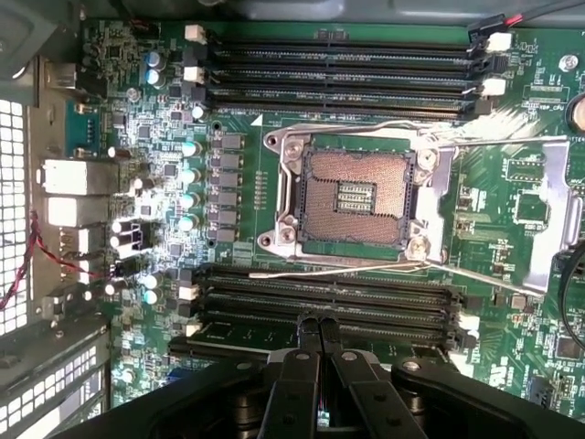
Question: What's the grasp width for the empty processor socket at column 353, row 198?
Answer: 5.8 centimetres.

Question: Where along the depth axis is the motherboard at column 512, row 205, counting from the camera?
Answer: 18.6 centimetres.

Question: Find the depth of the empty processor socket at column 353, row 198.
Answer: 19.4 centimetres.

